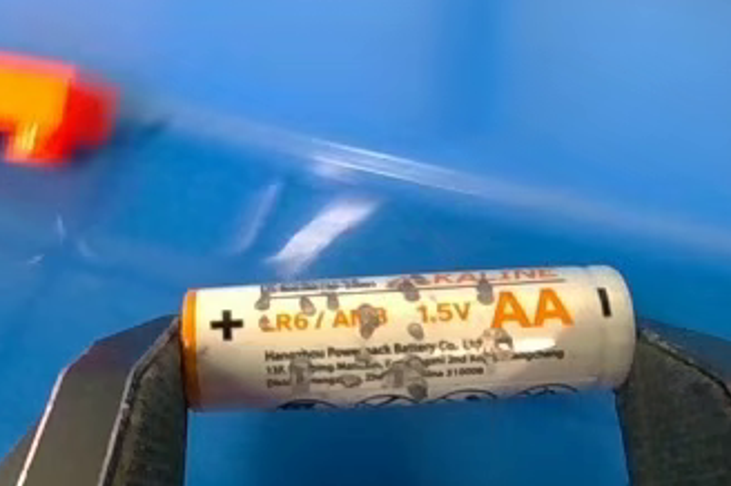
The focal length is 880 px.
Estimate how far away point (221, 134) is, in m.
0.155
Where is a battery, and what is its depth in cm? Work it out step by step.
Location: (482, 335)
Endpoints: (184, 352), (634, 327)
Apparent size = √((634 − 184)² + (352 − 327)²) = 451 px
Physical size ≈ 4.8 cm
Distance from the camera = focal length × physical size / apparent size = 880 × 4.8 / 451 = 9.4 cm
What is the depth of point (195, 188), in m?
0.152
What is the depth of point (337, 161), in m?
0.149
